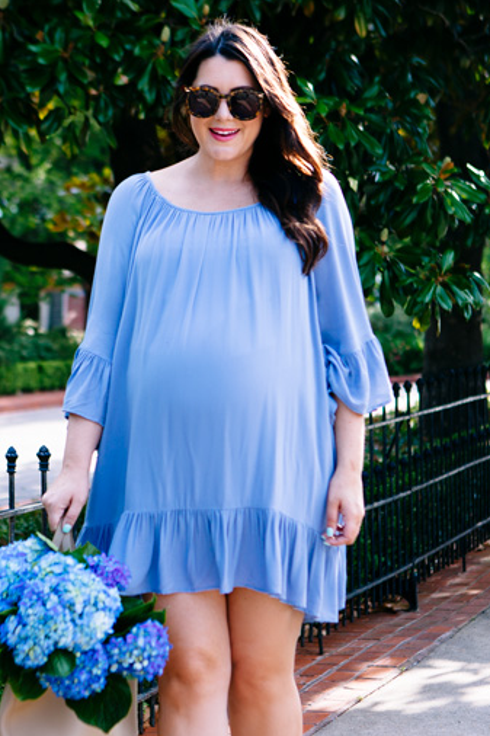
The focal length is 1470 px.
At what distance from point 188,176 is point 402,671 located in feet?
11.3

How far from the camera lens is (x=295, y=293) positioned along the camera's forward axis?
3154 millimetres

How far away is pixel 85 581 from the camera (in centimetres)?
277

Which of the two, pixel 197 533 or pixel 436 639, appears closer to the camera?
pixel 197 533

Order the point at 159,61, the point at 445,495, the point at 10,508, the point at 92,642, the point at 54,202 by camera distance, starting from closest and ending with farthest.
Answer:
the point at 92,642, the point at 10,508, the point at 159,61, the point at 445,495, the point at 54,202

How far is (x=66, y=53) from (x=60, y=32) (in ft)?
0.29

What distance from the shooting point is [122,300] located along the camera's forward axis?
3.21 meters

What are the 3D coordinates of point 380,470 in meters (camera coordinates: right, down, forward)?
(0.68, 0.52, 7.40)

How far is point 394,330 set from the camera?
38.7 m

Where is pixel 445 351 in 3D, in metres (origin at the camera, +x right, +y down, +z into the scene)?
(1.63, -0.13, 12.01)

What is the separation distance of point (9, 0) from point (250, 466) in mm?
4036

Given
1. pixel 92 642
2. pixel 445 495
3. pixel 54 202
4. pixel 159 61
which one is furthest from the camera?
pixel 54 202

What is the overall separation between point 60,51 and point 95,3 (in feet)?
0.81

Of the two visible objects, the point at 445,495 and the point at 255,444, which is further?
the point at 445,495

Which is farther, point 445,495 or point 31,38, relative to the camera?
point 445,495

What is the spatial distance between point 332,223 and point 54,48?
335cm

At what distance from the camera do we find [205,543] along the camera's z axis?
3044 millimetres

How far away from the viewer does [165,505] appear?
307 cm

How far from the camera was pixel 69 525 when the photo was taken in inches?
120

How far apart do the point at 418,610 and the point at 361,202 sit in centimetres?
214

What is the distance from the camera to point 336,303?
326cm

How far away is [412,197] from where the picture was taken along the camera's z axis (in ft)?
21.2

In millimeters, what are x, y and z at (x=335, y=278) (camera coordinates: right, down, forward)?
(198, -195, 3250)
